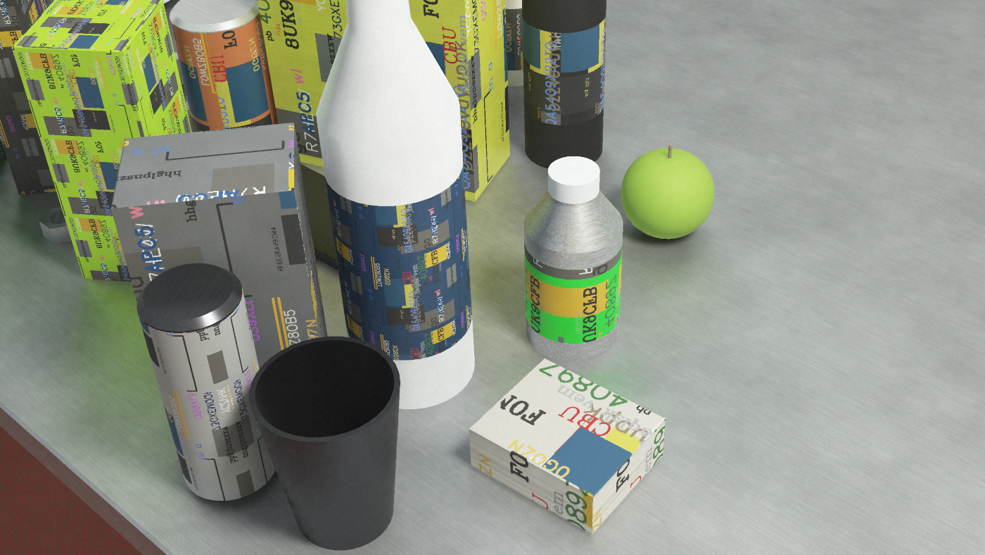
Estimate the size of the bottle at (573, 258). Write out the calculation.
True size ≈ 13.0 cm
Edges: (573, 156), (573, 360)
Apparent size = 360 - 156 = 204 px
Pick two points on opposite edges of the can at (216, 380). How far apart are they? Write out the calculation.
True size ≈ 5.2 cm
Edges: (161, 396), (259, 368)
Apparent size = √((259 - 161)² + (396 - 368)²) = 102 px
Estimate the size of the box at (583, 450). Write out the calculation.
True size ≈ 9.0 cm
Edges: (497, 401), (638, 482)
Apparent size = √((638 - 497)² + (482 - 401)²) = 163 px
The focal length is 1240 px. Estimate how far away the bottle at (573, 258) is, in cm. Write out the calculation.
Depth = focal length · true size / apparent size = 1240 · 13.0 / 204 = 79.0 cm
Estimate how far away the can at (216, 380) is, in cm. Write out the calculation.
Depth = focal length · true size / apparent size = 1240 · 5.2 / 102 = 63.2 cm
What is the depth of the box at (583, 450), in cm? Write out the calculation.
Depth = focal length · true size / apparent size = 1240 · 9.0 / 163 = 68.5 cm
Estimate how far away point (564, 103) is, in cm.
90.0
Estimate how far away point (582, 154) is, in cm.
93.1
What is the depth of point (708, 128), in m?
0.975
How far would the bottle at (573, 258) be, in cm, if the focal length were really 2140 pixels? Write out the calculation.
Depth = focal length · true size / apparent size = 2140 · 13.0 / 204 = 136.4 cm
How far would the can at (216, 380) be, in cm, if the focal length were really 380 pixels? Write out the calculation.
Depth = focal length · true size / apparent size = 380 · 5.2 / 102 = 19.4 cm
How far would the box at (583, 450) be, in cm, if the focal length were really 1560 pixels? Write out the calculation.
Depth = focal length · true size / apparent size = 1560 · 9.0 / 163 = 86.1 cm
